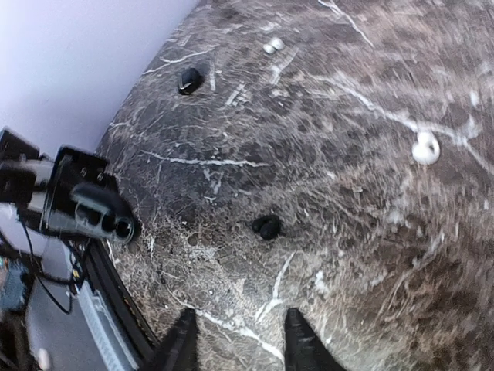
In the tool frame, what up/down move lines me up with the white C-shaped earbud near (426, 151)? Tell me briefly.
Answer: It's 38mm up.
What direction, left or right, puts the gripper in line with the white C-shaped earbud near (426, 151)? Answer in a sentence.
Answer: The white C-shaped earbud near (426, 151) lies to the gripper's right.
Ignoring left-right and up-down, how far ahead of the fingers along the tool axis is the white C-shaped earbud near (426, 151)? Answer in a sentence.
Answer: Moving straight along its axis, the tool tip reaches the level of the white C-shaped earbud near (426, 151) after 106mm.
